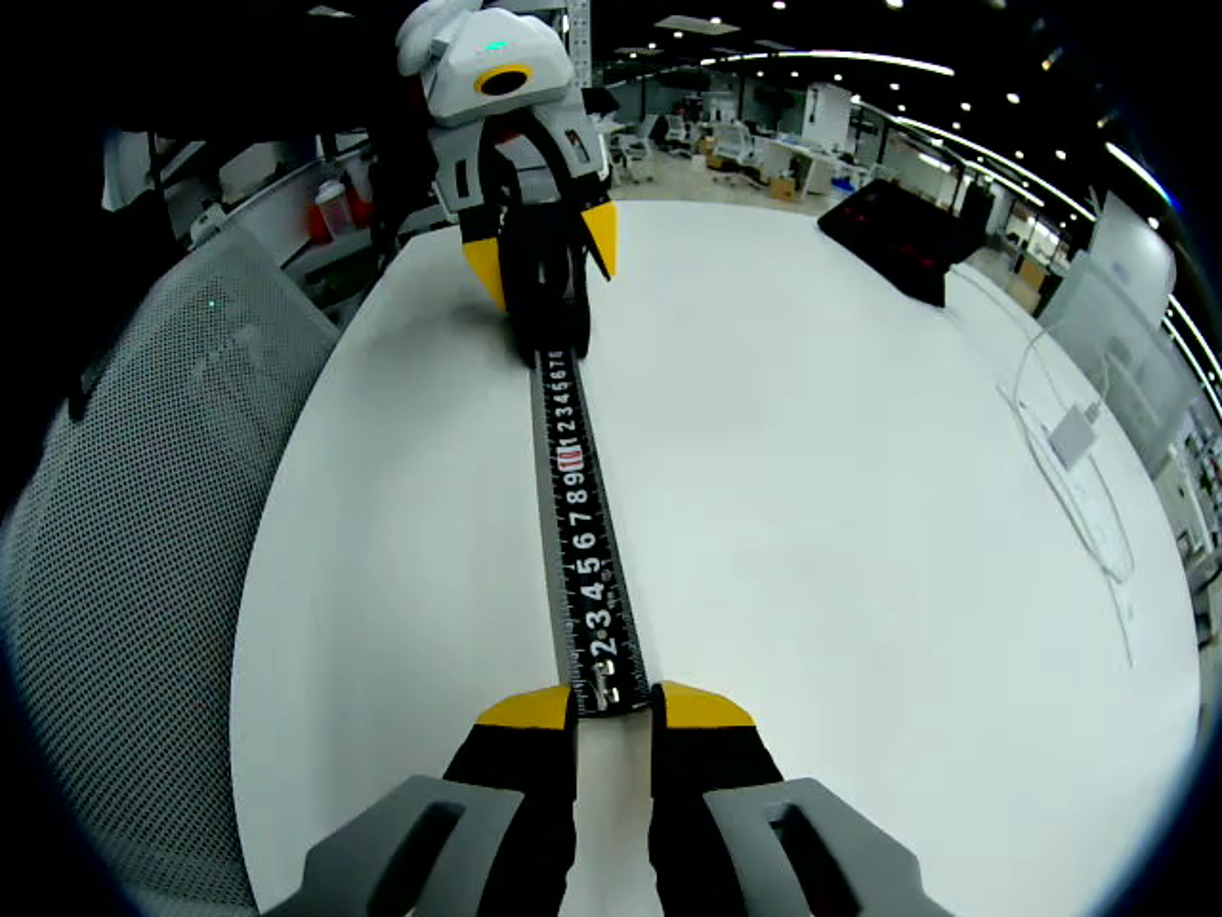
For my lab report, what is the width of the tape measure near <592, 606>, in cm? 3 cm, roughly.
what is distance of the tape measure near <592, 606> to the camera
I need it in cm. The depth is 13 cm.
